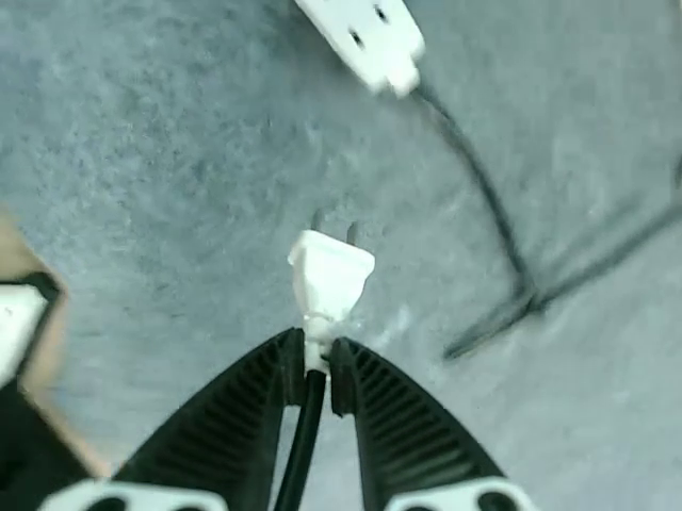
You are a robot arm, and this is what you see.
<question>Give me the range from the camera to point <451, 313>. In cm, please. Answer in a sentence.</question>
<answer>The z-distance from the camera to point <451, 313> is 23.0 centimeters.</answer>
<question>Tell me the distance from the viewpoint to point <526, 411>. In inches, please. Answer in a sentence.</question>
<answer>Point <526, 411> sits 9.7 inches from the camera.</answer>
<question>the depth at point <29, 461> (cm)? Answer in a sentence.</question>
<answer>In this image, the depth of point <29, 461> is roughly 23.3 centimeters.</answer>
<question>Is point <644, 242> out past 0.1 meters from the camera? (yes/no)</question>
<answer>yes</answer>
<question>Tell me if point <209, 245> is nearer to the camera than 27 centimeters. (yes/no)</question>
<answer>yes</answer>
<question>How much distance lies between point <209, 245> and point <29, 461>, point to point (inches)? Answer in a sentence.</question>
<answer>A string stretched from point <209, 245> to point <29, 461> would measure 5.5 inches.</answer>
